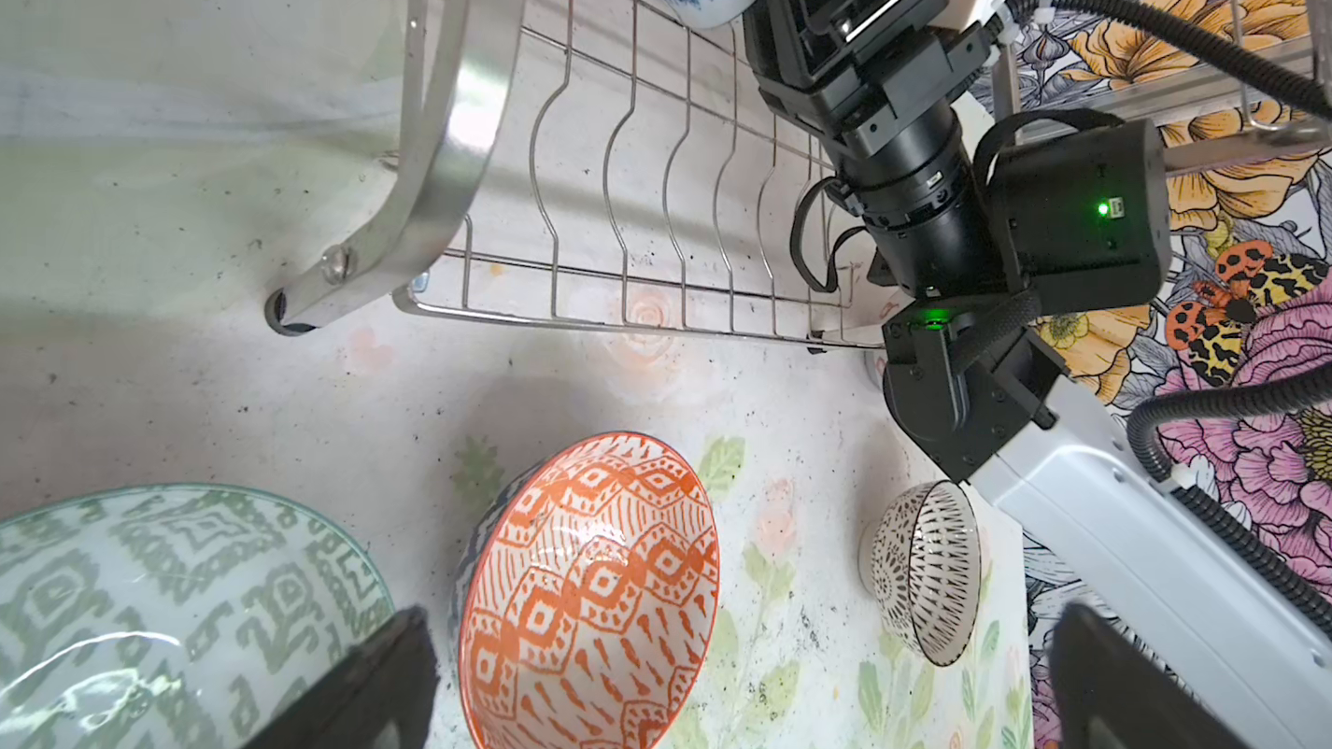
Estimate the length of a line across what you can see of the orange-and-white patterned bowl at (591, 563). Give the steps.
True size ≈ 10.4 cm
Opposite edges: (461, 619), (716, 612)
Size in the image = √((716 - 461)² + (619 - 612)²) = 255 px
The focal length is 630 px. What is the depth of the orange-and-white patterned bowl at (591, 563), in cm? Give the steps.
Distance = focal length × true size / size in the image = 630 × 10.4 / 255 = 25.7 cm
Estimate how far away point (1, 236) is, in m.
0.171
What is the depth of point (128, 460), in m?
0.185
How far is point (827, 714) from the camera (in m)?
0.418
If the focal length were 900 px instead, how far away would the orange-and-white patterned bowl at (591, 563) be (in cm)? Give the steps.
Distance = focal length × true size / size in the image = 900 × 10.4 / 255 = 36.7 cm
